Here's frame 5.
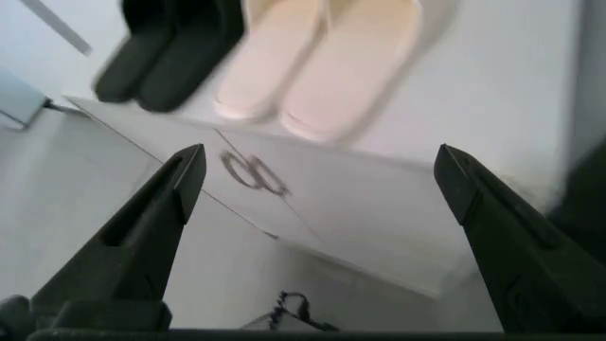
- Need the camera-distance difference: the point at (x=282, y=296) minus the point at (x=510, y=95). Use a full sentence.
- Relative to the camera, the point at (x=282, y=296) is deeper than the point at (x=510, y=95) by 66 centimeters.
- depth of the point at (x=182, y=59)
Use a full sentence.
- The point at (x=182, y=59) has a depth from the camera of 41 centimeters.
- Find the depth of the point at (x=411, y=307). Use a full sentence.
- By my estimate, the point at (x=411, y=307) is 81 centimeters from the camera.
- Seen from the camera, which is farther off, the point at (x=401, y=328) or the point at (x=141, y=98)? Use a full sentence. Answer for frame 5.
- Depth comparison of the point at (x=401, y=328) and the point at (x=141, y=98): the farther is the point at (x=401, y=328).
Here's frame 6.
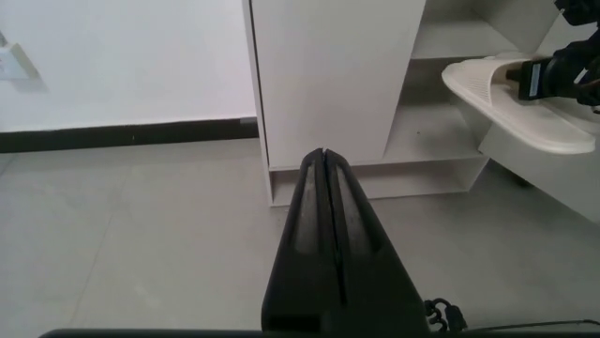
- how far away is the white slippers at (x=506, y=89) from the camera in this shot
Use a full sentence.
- The white slippers at (x=506, y=89) lie at roughly 36 centimeters from the camera.
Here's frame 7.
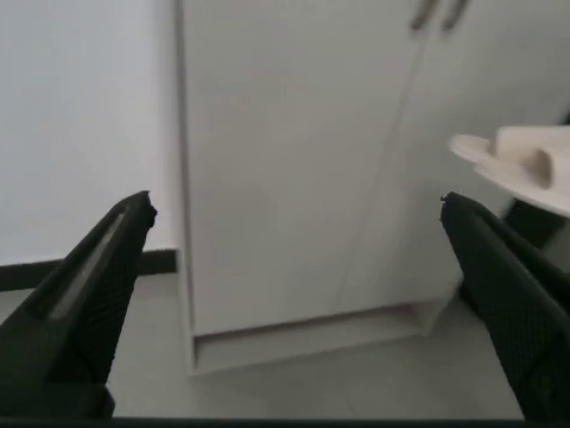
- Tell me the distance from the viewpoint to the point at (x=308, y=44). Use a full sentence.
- By my estimate, the point at (x=308, y=44) is 34 centimeters from the camera.
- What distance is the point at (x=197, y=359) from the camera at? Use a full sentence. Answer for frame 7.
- In camera coordinates, the point at (x=197, y=359) has a depth of 64 centimeters.
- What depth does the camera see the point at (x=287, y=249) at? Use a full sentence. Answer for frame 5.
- The camera is separated from the point at (x=287, y=249) by 99 centimeters.
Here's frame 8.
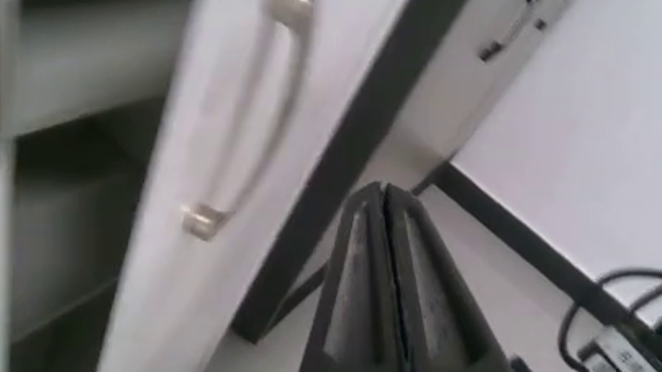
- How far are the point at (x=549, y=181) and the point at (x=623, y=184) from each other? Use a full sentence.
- The 3D distance between the point at (x=549, y=181) and the point at (x=623, y=184) comes to 15 centimeters.
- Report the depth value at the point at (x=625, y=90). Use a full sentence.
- The z-distance from the camera to the point at (x=625, y=90) is 105 centimeters.
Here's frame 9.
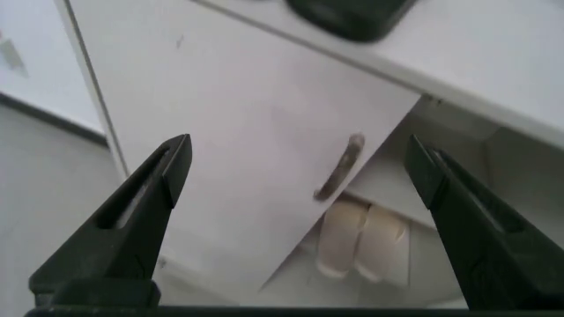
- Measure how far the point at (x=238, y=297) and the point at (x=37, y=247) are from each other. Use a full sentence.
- In the real scene, the point at (x=238, y=297) and the point at (x=37, y=247) are separated by 51 centimeters, point to point.
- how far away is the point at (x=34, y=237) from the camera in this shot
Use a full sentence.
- The distance from the camera to the point at (x=34, y=237) is 70 centimeters.
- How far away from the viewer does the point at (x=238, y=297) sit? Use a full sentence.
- The camera sees the point at (x=238, y=297) at a depth of 62 centimeters.
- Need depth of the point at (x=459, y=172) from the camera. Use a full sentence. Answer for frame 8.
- The z-distance from the camera to the point at (x=459, y=172) is 129 centimeters.
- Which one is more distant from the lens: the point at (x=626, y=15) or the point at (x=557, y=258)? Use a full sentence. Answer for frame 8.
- Comparing the point at (x=557, y=258) and the point at (x=626, y=15), the more distant object is the point at (x=557, y=258).
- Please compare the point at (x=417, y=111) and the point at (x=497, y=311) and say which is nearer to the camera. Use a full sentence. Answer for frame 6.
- Comparing how far the point at (x=417, y=111) and the point at (x=497, y=311) are from the camera, the nearer is the point at (x=497, y=311).
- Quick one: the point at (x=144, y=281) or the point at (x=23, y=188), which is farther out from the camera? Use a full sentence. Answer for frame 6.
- Comparing the point at (x=144, y=281) and the point at (x=23, y=188), the more distant object is the point at (x=23, y=188).
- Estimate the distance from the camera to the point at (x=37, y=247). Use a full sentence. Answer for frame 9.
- The point at (x=37, y=247) appears at a camera distance of 69 centimeters.
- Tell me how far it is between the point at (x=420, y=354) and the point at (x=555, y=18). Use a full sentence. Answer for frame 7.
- A straight line from the point at (x=420, y=354) to the point at (x=555, y=18) would be 57 centimeters long.
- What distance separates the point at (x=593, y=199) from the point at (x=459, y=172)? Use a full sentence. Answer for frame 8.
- The actual distance between the point at (x=593, y=199) and the point at (x=459, y=172) is close to 31 centimeters.
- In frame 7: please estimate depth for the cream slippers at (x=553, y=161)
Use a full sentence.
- Along the camera's viewing axis, the cream slippers at (x=553, y=161) are 25 centimeters out.
